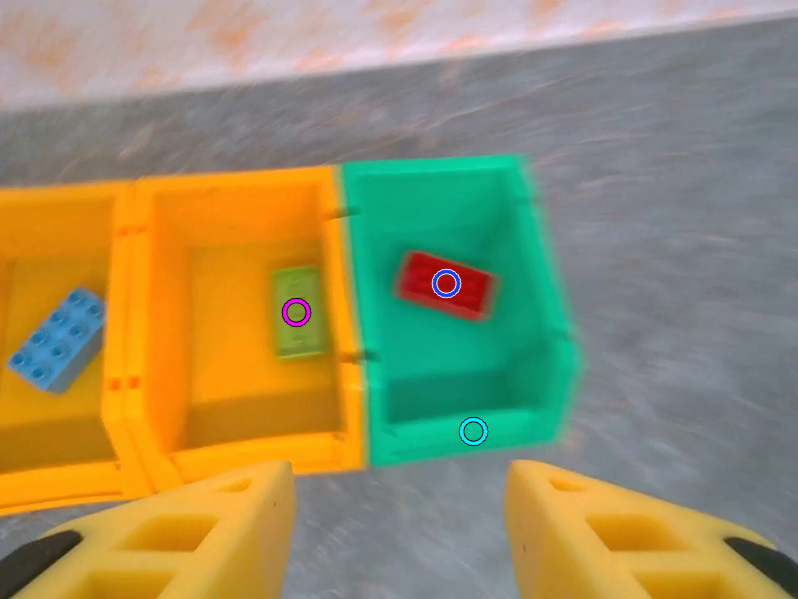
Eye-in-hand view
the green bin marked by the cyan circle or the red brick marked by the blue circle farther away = red brick
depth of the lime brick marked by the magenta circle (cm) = 34.1
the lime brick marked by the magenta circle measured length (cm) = 6.5
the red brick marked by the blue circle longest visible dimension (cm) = 6.4
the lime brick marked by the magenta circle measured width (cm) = 3.3
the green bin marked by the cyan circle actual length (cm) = 18.4
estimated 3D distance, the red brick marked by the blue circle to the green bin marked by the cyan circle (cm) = 10.5
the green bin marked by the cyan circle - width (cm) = 12.2
